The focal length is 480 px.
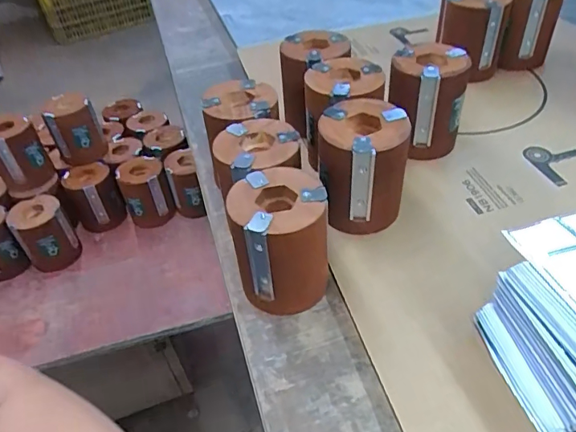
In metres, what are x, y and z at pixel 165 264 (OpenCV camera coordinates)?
(-0.197, 0.078, 0.773)

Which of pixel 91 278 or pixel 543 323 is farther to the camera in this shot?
pixel 91 278

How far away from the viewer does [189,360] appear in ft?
3.434

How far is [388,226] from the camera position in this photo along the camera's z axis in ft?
1.513

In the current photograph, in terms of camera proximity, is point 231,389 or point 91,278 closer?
point 91,278

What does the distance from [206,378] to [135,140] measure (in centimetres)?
54.1

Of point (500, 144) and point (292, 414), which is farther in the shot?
point (500, 144)

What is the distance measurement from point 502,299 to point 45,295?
68.5cm

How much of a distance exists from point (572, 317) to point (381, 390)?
14.0 cm

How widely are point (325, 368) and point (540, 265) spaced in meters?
0.177

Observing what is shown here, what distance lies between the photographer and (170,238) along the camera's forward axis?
2.729 ft

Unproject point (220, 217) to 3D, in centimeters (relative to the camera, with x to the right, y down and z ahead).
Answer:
(-7.2, 0.1, 50.8)

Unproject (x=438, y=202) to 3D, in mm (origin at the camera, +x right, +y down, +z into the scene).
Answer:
(151, -13, 478)

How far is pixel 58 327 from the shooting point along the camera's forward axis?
28.50 inches

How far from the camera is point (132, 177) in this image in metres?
0.814

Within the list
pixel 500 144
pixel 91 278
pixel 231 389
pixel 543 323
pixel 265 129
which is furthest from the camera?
pixel 231 389

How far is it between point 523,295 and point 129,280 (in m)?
0.598

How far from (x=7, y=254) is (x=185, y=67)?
41.8 centimetres

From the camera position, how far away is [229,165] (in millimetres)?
417

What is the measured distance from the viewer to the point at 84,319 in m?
0.725

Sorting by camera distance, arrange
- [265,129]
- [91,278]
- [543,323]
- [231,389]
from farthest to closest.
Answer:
[231,389], [91,278], [265,129], [543,323]

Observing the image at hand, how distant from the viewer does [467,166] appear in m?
0.521

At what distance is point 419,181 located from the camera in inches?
19.88
